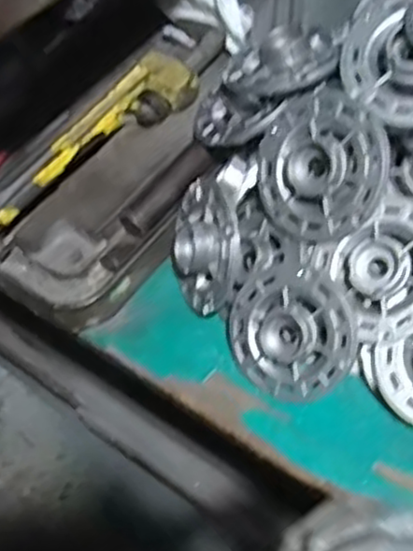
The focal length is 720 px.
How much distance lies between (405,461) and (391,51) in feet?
1.024

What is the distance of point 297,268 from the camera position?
22.34 inches

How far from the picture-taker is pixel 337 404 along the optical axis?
1.888 feet

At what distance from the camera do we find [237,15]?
727mm

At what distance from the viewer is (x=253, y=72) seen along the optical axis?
2.062 ft

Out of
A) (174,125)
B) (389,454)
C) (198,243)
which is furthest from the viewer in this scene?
(174,125)

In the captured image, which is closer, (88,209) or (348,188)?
(348,188)

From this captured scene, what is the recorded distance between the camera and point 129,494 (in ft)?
4.177

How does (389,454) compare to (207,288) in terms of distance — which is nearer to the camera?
(389,454)

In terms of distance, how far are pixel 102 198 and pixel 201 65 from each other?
0.552ft

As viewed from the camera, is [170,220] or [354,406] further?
[170,220]

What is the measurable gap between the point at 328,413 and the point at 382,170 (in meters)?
0.195

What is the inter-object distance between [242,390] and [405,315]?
0.150 m

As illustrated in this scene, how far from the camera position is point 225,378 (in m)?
0.601

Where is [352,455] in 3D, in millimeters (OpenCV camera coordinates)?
(115, 142, 546)

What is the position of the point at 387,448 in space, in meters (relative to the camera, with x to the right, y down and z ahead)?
(0.142, 0.136, 0.542)

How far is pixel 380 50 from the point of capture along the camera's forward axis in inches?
22.23

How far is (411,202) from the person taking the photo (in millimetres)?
554

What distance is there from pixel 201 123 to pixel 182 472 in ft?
1.887

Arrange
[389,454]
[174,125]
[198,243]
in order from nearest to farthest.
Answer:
[389,454] < [198,243] < [174,125]

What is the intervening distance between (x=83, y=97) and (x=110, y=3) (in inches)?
5.12

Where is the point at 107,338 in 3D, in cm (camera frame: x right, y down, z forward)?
(-8.7, 5.7, 64.1)

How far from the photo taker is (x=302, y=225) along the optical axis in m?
0.575
